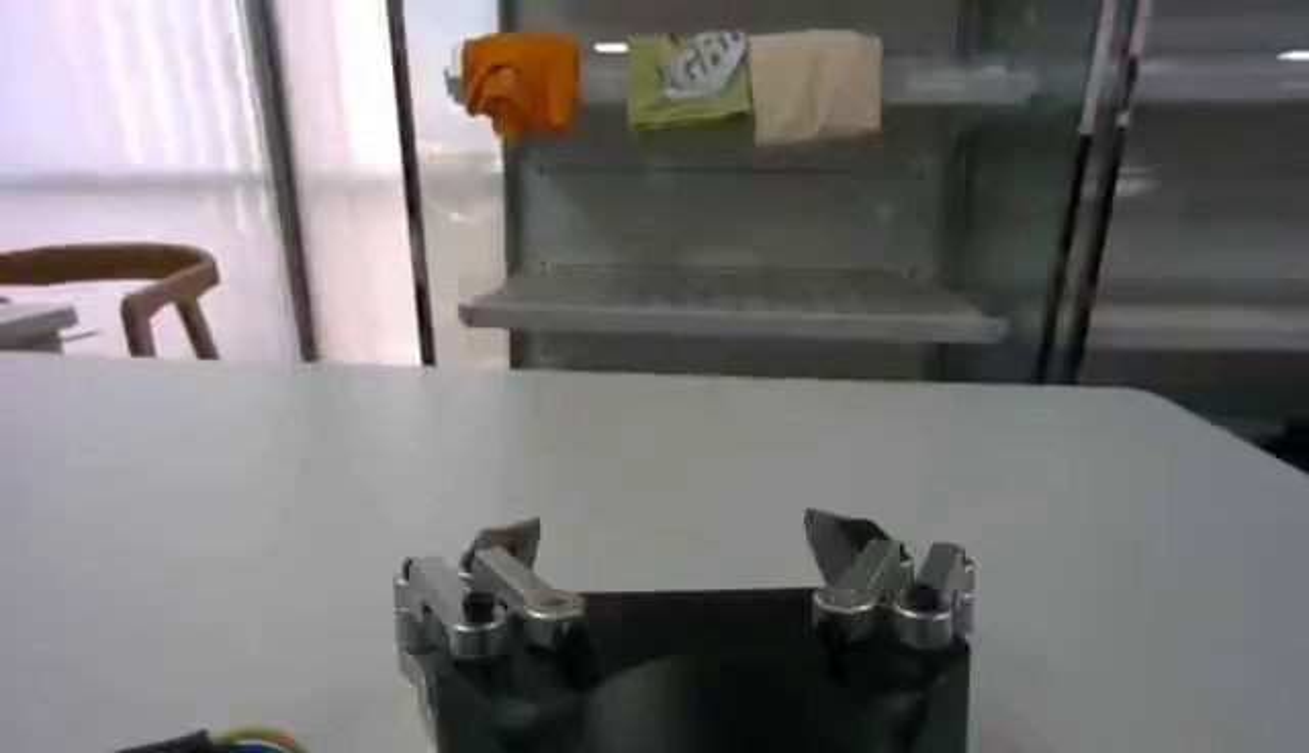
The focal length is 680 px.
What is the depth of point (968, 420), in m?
0.495
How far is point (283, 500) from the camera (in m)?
0.375
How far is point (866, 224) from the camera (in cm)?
139.3
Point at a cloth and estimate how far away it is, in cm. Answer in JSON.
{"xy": [815, 68], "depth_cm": 98.9}
